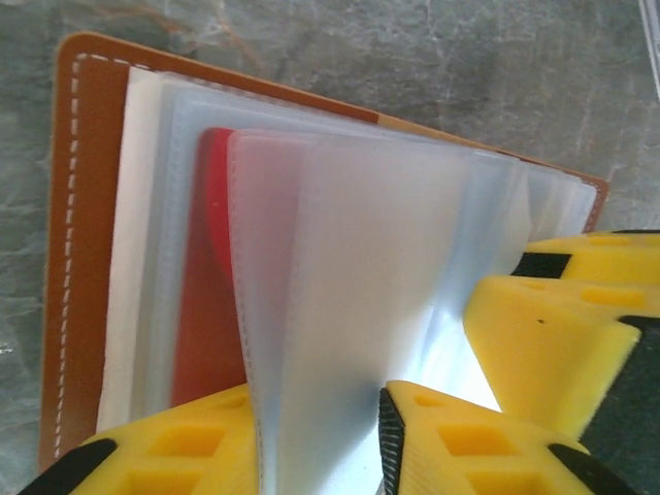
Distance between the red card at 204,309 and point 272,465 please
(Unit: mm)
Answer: 37
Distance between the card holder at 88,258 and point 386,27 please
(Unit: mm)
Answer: 77
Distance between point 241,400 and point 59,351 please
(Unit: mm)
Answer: 37
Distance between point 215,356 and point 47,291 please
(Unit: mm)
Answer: 34
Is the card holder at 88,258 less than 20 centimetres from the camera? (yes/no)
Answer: yes
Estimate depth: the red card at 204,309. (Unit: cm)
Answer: 8.1
